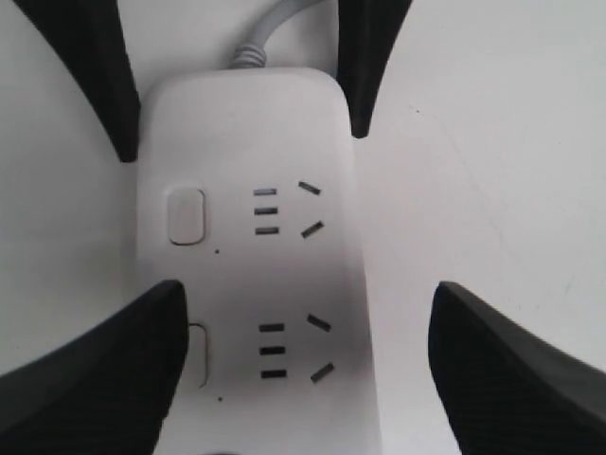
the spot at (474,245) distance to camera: 0.173 meters.
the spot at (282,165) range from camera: 0.151 meters.
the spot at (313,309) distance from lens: 0.142 meters.
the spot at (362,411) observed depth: 0.137 meters.
